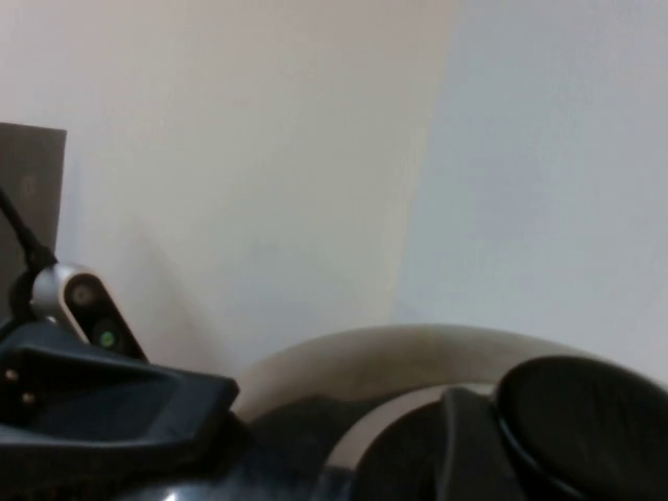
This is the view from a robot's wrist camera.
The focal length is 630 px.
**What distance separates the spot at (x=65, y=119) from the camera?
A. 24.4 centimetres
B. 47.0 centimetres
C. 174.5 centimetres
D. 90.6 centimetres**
D

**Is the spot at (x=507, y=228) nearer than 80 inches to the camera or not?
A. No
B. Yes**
B

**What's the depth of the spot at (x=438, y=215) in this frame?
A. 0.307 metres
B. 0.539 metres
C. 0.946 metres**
C

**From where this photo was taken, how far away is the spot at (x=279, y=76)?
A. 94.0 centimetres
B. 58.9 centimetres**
A

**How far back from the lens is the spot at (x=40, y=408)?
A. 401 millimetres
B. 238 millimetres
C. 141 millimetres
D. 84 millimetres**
C

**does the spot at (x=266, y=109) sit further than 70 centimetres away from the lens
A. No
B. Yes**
B

